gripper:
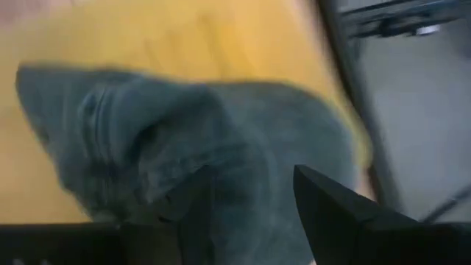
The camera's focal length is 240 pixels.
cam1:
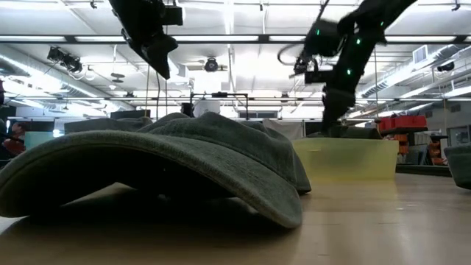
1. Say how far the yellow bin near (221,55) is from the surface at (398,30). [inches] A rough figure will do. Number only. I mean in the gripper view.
40
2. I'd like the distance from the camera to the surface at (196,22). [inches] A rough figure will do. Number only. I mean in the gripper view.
9
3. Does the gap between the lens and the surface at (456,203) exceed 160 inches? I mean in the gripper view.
no
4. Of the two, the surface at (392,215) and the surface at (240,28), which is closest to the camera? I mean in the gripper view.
surface at (392,215)
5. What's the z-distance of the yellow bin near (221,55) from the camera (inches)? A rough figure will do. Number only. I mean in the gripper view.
9
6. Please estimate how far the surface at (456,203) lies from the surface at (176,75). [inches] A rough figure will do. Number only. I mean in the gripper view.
87
